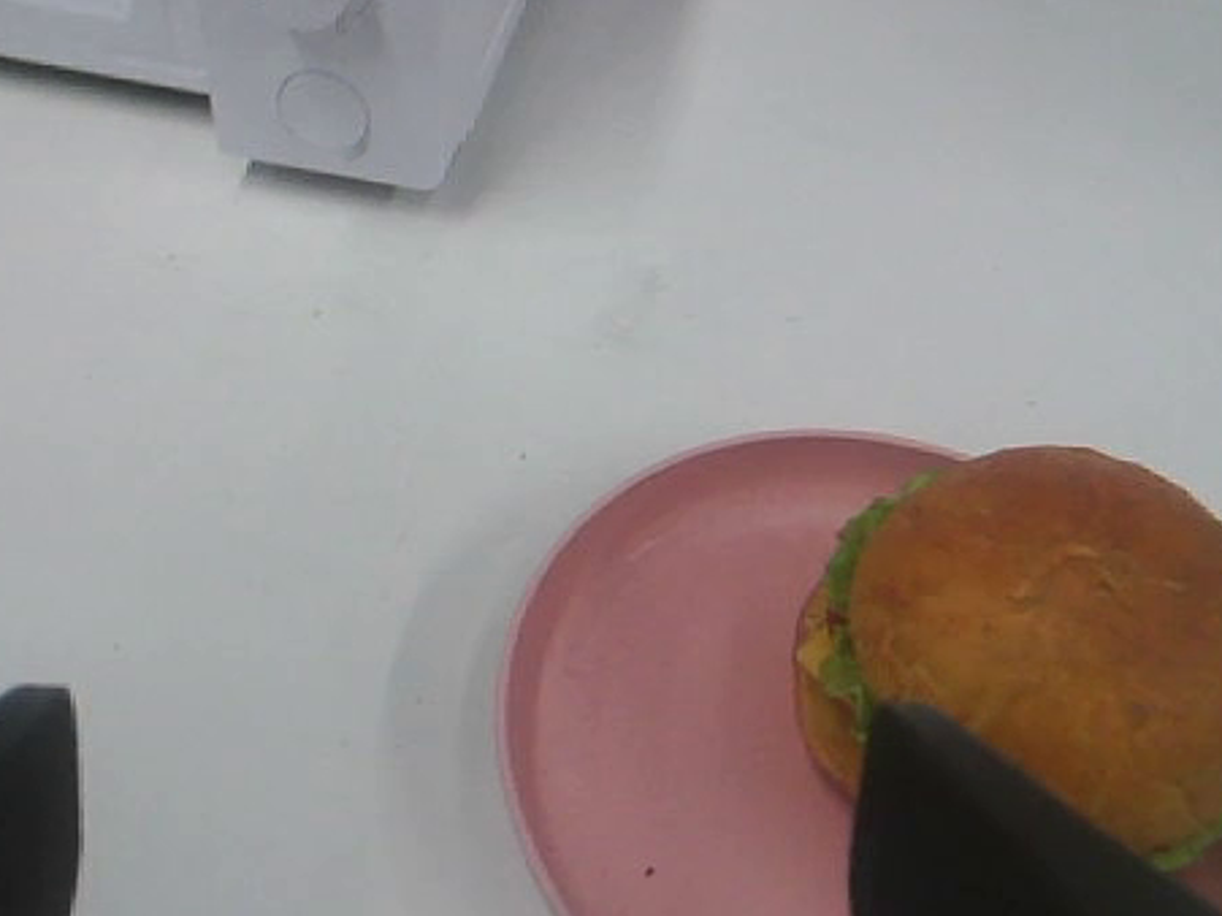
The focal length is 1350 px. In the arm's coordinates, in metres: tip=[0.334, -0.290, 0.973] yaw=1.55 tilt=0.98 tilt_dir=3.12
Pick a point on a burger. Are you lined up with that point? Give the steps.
Burger: at (1052, 654)
Spot straight below the gripper: below the image
Gap right in the image ≈ 0.125 m
Gap up in the image ≈ 0.085 m
Image right, in the arm's axes = (cos(yaw), sin(yaw)) = (cos(1.55), sin(1.55)) = (0.021, 1.000)
Image up, in the arm's axes = (-sin(yaw), cos(yaw)) = (-1.000, 0.021)
Move = gap right · image right + gap up · image up = 0.125 · (0.021, 1.000) + 0.085 · (-1.000, 0.021) = (-0.082, 0.127) m
Goal = tip + move = (0.334, -0.290) + (-0.082, 0.127) = (0.252, -0.163) m
Distance to move = √((-0.082)² + 0.127²) = 0.151 m
Lined up (within 0.02 m)? 0.151 ≥ 0.02, so no
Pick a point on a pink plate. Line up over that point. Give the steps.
Pink plate: at (700, 844)
Spot straight below the gripper: below the image
Gap right in the image ≈ 0.065 m
Gap up in the image ≈ 0.076 m
Image right, in the arm's axes = (cos(yaw), sin(yaw)) = (cos(1.55), sin(1.55)) = (0.021, 1.000)
Image up, in the arm's axes = (-sin(yaw), cos(yaw)) = (-1.000, 0.021)
Move = gap right · image right + gap up · image up = 0.065 · (0.021, 1.000) + 0.076 · (-1.000, 0.021) = (-0.075, 0.067) m
Goal = tip + move = (0.334, -0.290) + (-0.075, 0.067) = (0.259, -0.223) m
Distance to move = √((-0.075)² + 0.067²) = 0.101 m
Lined up to begin with (within 0.02 m)? 0.101 ≥ 0.02, so no
